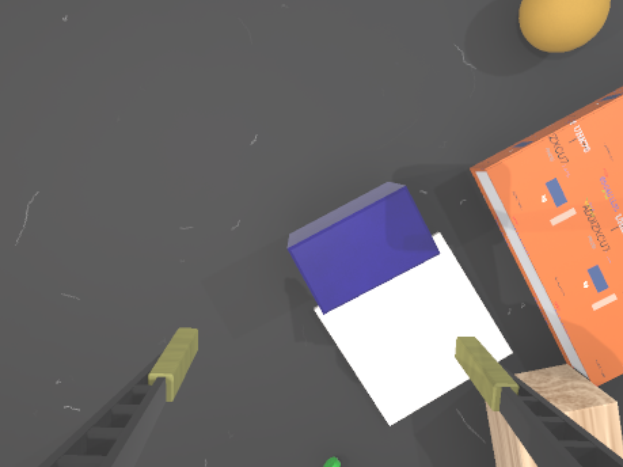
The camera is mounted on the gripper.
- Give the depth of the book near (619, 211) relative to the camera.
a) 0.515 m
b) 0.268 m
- b
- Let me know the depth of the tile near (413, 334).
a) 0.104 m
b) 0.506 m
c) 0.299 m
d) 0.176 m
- c
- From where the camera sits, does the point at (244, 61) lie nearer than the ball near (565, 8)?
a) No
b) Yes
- a
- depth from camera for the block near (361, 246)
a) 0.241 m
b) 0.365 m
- a
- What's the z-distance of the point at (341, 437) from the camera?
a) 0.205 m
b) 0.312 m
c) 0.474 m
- b
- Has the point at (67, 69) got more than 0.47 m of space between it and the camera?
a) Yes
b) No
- b
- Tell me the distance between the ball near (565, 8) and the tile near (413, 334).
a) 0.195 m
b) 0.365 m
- a
